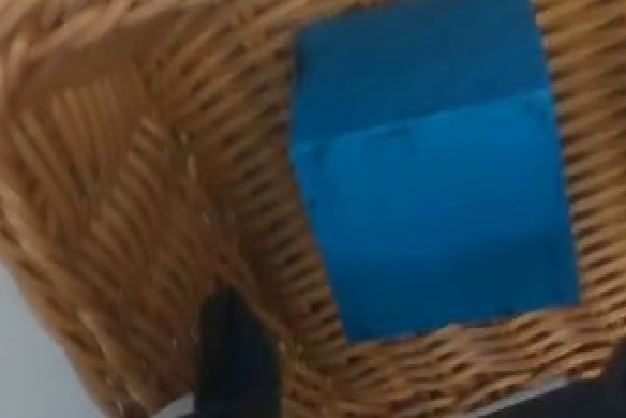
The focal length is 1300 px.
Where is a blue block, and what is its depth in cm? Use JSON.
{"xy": [425, 140], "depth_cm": 23.9}
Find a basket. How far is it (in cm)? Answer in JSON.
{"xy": [114, 82], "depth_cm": 27.9}
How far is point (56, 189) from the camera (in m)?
0.26
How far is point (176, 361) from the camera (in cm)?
29.7
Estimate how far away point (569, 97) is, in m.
0.29
